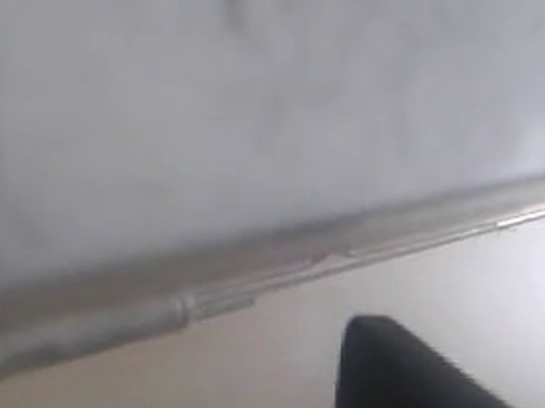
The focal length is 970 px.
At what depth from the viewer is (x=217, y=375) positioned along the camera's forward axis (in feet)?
1.19

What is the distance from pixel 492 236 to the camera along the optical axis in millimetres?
524

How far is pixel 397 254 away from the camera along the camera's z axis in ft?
1.52

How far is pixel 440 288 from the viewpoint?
1.571 ft

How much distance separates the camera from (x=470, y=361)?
47.8cm

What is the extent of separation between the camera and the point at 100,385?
1.070 ft

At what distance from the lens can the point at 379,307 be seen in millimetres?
442
